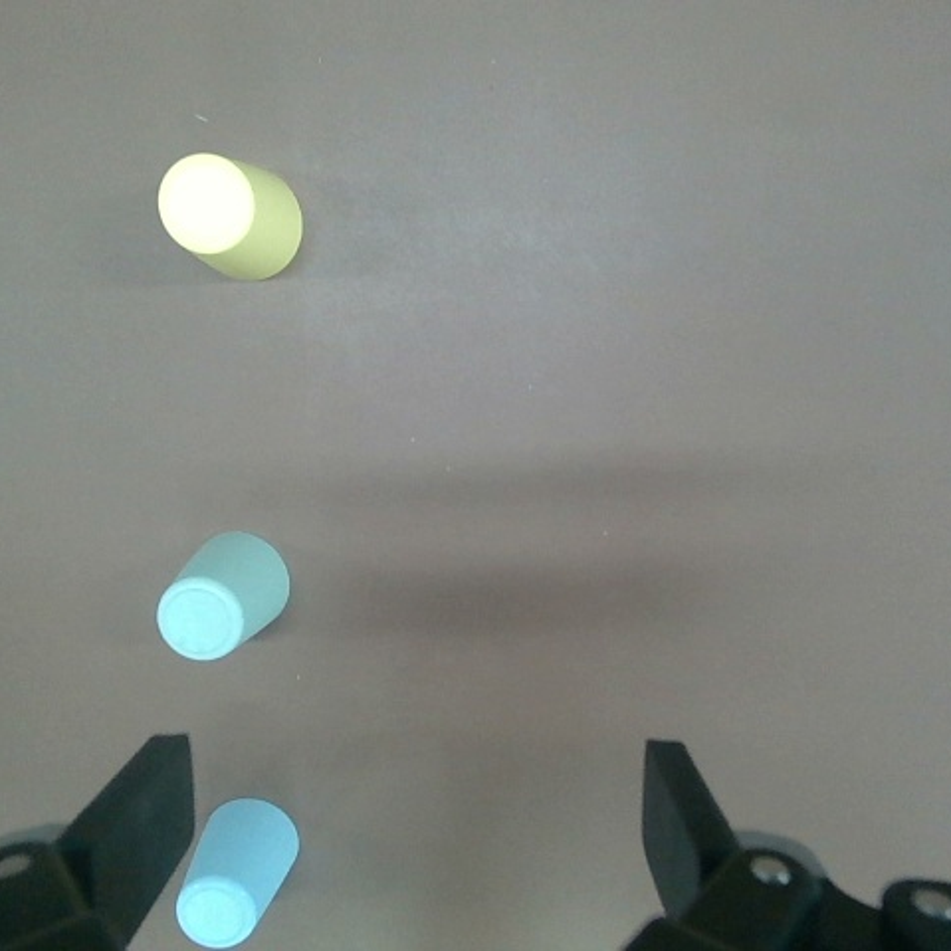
Query: how far do the fingers have to go forward to get to the pale grey-green plastic tumbler at (230,589)
Tell me briefly.
Result: Looks like 32.3 centimetres.
Query: does the gripper need to shift left to line up with the pale grey-green plastic tumbler at (230,589)
Answer yes or no.
Result: Yes
